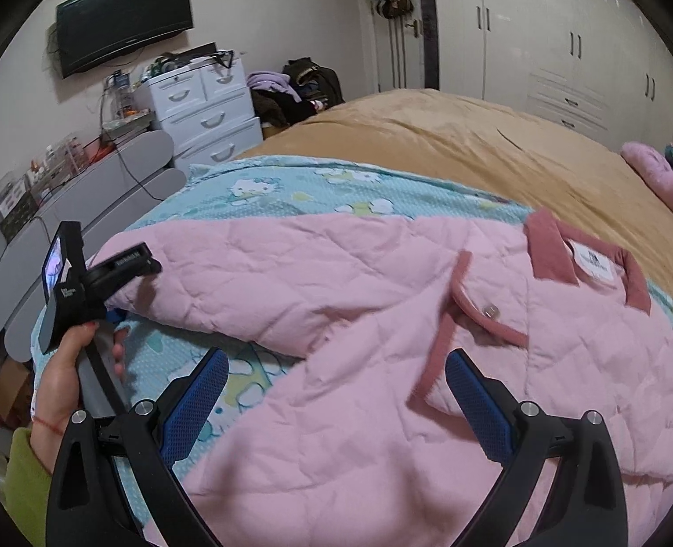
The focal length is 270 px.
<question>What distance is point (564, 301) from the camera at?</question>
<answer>0.176 m, roughly.</answer>
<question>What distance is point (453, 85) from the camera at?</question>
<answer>1.732 m, roughly.</answer>
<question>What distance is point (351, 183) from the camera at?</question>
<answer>0.422 m, roughly.</answer>
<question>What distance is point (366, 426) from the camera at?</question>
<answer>0.160 m, roughly.</answer>
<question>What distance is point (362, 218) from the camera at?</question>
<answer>0.295 m, roughly.</answer>
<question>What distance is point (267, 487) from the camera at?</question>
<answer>0.128 m, roughly.</answer>
